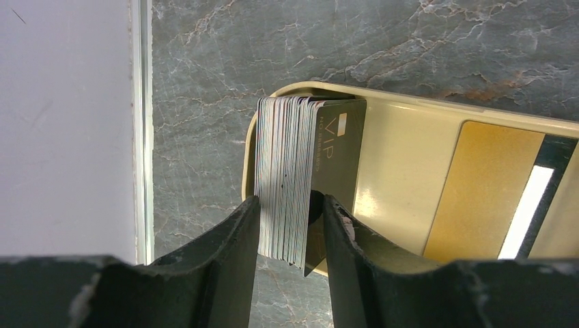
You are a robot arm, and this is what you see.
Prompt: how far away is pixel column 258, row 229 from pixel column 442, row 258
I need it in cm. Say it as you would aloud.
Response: Twelve centimetres

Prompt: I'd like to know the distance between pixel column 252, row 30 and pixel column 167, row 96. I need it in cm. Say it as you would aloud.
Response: Nine centimetres

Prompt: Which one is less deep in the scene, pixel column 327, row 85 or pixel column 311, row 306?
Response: Pixel column 327, row 85

